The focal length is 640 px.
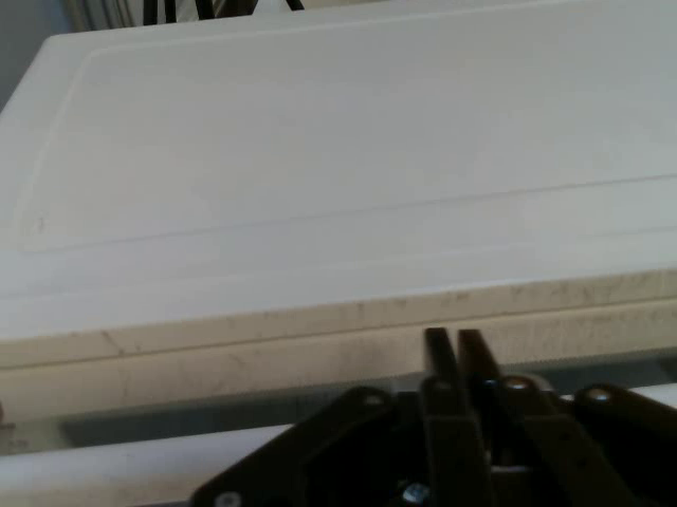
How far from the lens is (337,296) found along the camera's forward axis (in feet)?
0.807

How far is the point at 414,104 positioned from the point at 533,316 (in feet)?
0.489

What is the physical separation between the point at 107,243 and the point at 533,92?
0.233 m

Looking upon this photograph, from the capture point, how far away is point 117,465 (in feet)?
0.720

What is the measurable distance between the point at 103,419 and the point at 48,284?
6.1 centimetres

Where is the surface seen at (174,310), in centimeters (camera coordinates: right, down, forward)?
(-6.4, 2.2, 24.7)

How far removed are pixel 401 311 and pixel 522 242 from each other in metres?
0.059

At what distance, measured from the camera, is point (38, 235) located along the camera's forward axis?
0.286m

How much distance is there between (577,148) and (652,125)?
4.3 cm

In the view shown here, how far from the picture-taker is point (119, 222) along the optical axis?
290mm

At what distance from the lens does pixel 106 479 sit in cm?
21.8

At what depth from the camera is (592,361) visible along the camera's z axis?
0.273 m

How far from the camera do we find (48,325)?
9.64 inches

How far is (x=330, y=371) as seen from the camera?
0.864 ft

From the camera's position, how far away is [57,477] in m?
0.218

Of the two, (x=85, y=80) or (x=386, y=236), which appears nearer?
(x=386, y=236)

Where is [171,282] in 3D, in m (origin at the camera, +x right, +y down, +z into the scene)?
(-0.067, 0.012, 0.259)

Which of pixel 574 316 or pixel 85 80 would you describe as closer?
pixel 574 316

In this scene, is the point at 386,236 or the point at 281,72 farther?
the point at 281,72

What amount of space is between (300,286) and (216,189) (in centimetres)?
8.1

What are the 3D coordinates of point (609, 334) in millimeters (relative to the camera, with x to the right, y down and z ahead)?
(110, 33, 263)
